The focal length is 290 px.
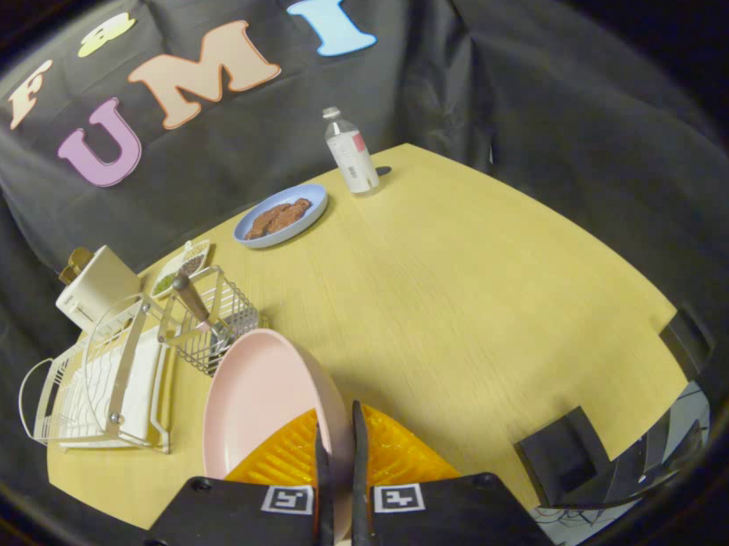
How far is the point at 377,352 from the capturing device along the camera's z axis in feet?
0.904

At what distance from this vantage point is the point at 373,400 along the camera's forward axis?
237 mm

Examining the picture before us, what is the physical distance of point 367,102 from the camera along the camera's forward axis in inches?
24.55

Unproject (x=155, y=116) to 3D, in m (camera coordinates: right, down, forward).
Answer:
(-0.563, -0.530, 0.529)

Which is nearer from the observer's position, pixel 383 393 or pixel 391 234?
pixel 383 393

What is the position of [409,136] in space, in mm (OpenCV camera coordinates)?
(128, -425, 701)

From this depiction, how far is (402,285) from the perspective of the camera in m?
0.327

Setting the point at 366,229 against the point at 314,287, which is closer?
the point at 314,287

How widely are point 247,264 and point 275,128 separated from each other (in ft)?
1.534

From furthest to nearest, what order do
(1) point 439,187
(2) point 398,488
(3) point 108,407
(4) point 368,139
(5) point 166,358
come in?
(4) point 368,139 → (1) point 439,187 → (5) point 166,358 → (3) point 108,407 → (2) point 398,488

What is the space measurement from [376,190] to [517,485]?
0.523 meters

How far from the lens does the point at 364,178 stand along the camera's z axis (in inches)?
18.72

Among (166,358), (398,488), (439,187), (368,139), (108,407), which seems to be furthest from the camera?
(368,139)

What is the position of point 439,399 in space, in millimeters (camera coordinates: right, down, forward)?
(67, 122, 220)

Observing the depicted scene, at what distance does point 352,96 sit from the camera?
61.0 centimetres

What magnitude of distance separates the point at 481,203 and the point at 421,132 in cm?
44.5

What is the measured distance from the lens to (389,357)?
0.878 ft

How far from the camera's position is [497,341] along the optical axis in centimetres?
24.1

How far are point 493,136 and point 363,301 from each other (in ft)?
2.485

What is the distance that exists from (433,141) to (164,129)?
754mm

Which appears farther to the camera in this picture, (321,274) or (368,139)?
(368,139)

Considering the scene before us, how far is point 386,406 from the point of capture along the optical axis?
22.9 centimetres

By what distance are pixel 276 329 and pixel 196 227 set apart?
68.9 cm
